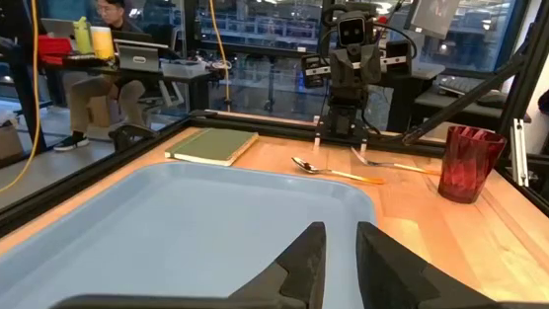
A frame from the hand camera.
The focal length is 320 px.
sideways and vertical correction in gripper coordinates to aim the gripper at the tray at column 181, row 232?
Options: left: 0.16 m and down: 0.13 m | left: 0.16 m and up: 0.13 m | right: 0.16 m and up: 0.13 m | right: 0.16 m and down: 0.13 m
left: 0.16 m and down: 0.13 m
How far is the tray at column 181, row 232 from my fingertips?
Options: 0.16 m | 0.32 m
0.32 m
